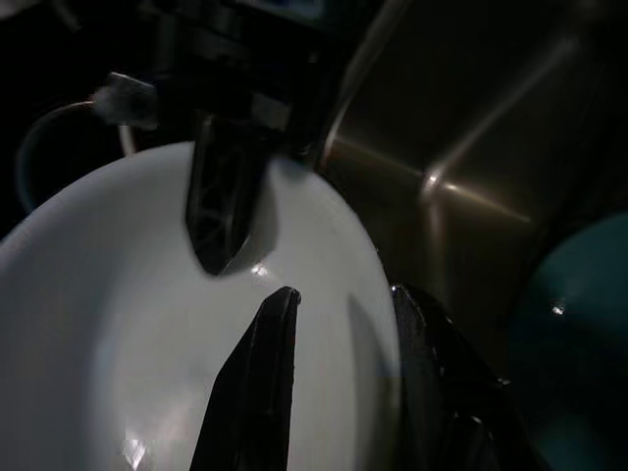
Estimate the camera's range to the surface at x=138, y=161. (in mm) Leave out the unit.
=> 140
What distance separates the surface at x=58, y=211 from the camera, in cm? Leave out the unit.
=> 14.0
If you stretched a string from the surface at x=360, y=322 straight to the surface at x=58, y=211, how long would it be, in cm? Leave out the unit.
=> 11.1
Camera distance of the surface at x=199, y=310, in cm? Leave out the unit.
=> 15.7
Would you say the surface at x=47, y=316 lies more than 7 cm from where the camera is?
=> Yep
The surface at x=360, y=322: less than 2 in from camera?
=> Nope
